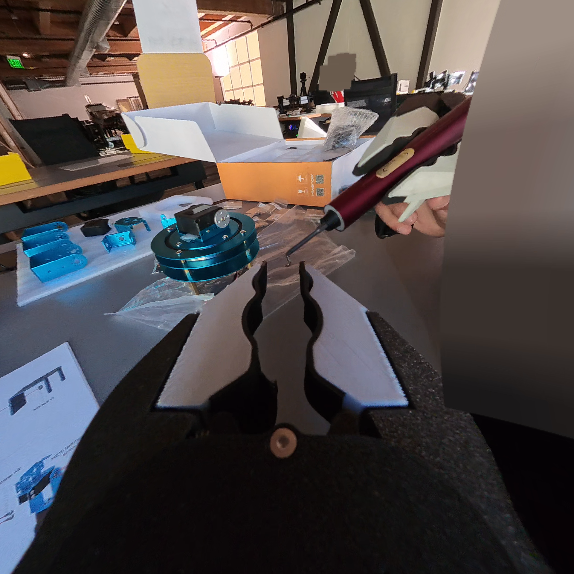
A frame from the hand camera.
1. I need the depth offset of the spot at [150, 97] relative to the spot at [366, 317], please. Use centimetres. Digits only.
97.8
2. Tell me how far it is between the spot at [366, 317] and the spot at [6, 4]. Use centimetres. Digits only.
816.7
3. I'd like the distance from the camera to the spot at [6, 4]. Use centimetres. Digits only.
423.5
4. Along the camera's depth axis, how much farther is the spot at [279, 232] than the spot at [333, 253], in centimetres? Digits only.
7.3
5. Give me the direct distance from the spot at [333, 253] to the spot at [279, 232]. Use centimetres. Digits only.
11.9
6. Range to the spot at [299, 118], in centimetres? Digits only.
303.0
